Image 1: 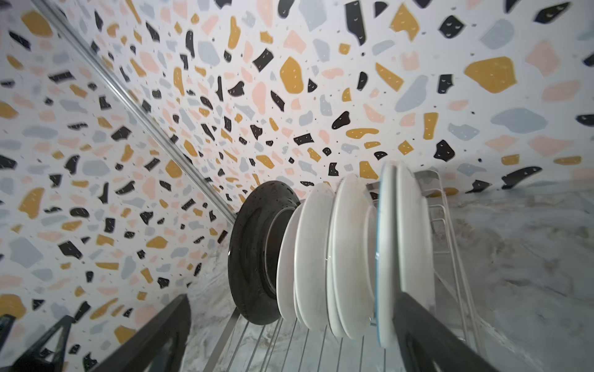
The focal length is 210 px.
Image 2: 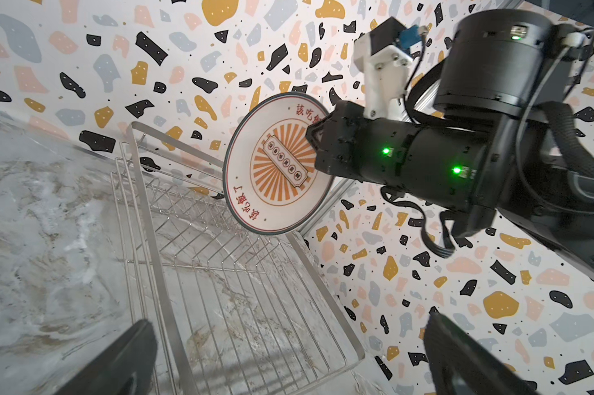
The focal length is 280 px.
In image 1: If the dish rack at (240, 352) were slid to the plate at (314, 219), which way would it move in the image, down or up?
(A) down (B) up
(B)
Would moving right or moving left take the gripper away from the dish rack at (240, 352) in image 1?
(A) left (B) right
(B)
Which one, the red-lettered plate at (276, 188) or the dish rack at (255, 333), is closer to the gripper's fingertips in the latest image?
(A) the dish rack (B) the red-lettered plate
(B)
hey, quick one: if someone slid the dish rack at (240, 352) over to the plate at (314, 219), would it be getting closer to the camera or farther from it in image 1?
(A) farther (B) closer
(B)
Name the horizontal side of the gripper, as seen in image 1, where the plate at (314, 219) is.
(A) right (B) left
(A)
